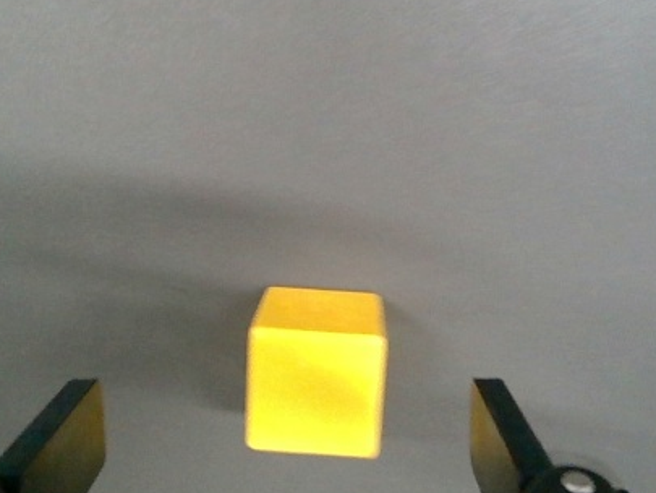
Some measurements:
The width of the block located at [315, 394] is 5.3 centimeters.
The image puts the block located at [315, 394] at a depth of 23.7 centimeters.
